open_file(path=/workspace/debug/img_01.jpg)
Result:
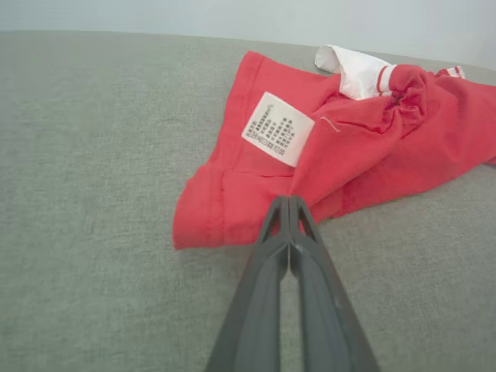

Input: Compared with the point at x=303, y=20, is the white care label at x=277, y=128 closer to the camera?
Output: yes
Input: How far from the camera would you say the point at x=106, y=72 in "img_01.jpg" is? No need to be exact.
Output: The point at x=106, y=72 in "img_01.jpg" sits about 258 mm away.
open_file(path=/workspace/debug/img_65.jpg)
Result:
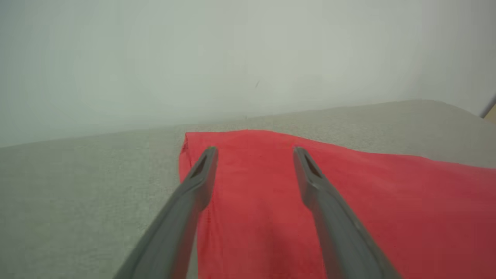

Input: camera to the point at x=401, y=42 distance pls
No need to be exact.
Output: It's about 531 mm away.
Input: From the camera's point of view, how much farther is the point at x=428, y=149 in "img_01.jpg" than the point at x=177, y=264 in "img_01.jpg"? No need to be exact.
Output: About 40 mm.
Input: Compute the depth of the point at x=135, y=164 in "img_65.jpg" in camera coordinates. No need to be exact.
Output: Roughly 200 mm.
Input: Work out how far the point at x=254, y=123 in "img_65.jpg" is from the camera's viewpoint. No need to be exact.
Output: It's 306 mm away.
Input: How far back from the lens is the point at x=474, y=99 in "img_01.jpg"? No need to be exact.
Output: 204 mm or so.
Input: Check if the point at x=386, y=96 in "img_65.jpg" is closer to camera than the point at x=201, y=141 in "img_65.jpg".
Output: no
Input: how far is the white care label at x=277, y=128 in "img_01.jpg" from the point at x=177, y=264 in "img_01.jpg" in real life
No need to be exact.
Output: 93 mm
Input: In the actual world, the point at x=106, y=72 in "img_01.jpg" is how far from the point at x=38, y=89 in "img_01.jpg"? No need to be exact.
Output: About 58 mm apart.
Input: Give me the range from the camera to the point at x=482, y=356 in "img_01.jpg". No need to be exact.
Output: It's 119 mm away.
